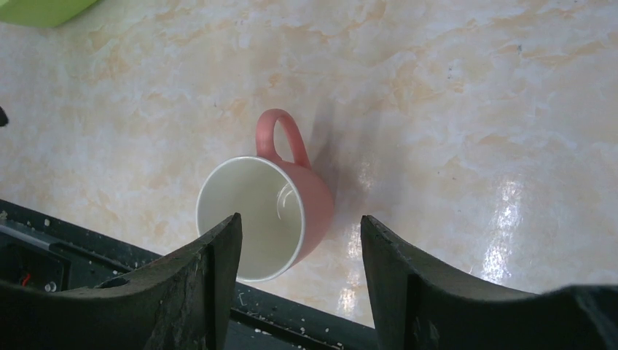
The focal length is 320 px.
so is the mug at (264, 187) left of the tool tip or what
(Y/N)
Y
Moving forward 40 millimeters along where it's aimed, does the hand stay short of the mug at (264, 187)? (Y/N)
Y
